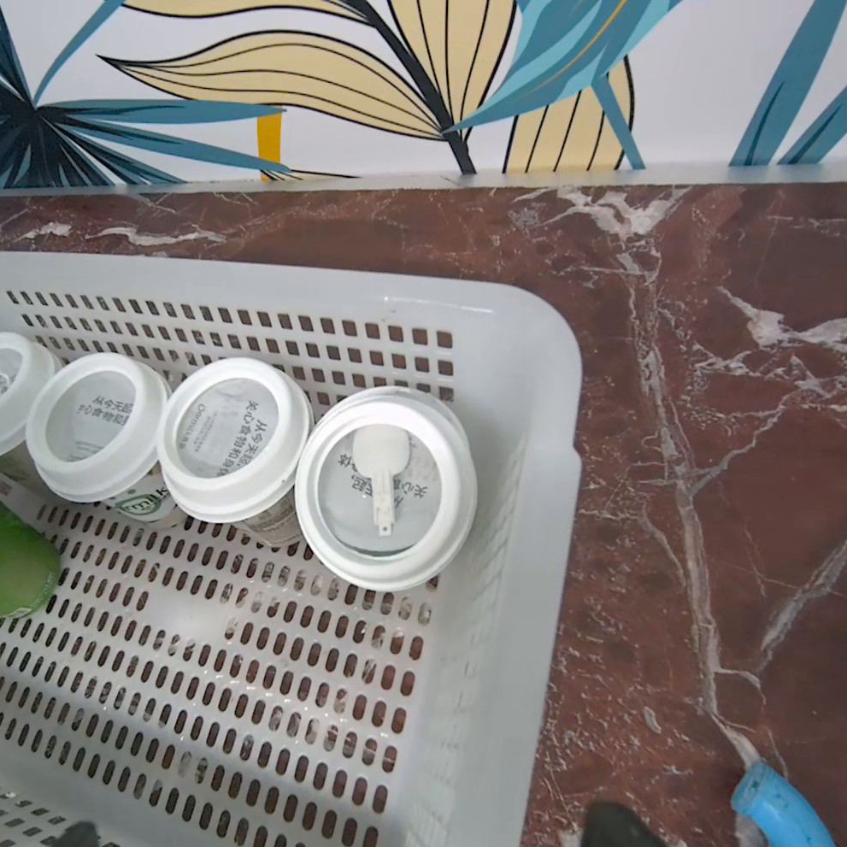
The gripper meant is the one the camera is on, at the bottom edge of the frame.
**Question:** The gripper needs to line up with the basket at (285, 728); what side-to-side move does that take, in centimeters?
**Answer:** left: 2.9

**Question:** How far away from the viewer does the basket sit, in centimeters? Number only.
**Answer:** 27.4

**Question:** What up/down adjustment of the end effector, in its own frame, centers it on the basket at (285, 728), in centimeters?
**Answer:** down: 12.3

